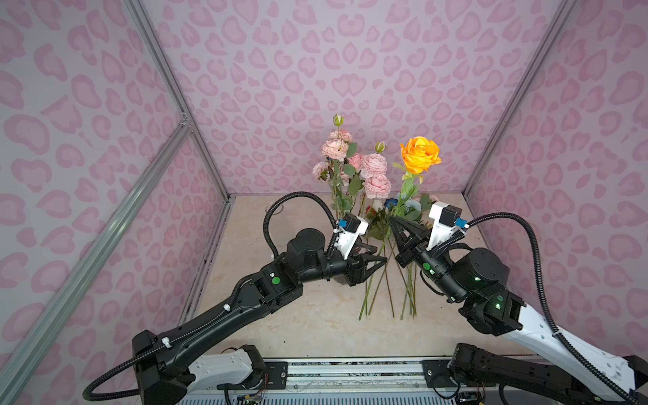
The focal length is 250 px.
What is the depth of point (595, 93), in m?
0.668
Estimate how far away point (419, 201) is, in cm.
111.6
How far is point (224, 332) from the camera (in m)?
0.438
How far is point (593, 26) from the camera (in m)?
0.662
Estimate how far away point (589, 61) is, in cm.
67.6
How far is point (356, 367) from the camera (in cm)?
77.5
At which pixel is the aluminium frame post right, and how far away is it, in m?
(559, 20), 0.723 m
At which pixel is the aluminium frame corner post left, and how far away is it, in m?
(174, 88), 0.852 m
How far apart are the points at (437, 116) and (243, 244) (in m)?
0.931
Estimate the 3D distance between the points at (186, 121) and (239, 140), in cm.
19.7
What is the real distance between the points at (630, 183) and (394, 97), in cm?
68.0
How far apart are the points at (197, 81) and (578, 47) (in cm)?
116.5
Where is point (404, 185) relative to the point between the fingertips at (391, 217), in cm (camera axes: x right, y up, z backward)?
1.3, 6.4, 5.7
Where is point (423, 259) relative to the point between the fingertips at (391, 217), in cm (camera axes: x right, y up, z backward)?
4.9, -8.2, 6.2
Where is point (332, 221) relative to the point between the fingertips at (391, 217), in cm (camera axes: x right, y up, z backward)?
-12.9, -0.9, 3.7
